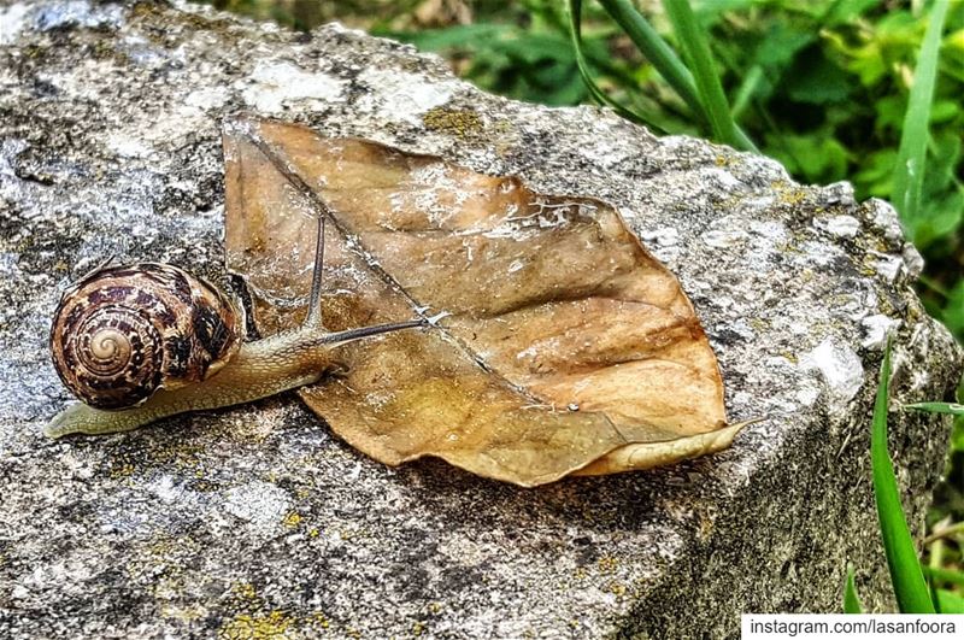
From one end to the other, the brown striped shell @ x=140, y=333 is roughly 3.0 centimeters.
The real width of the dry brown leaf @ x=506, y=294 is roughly 4.8 centimeters.
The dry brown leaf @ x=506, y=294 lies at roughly 27.7 centimeters from the camera.
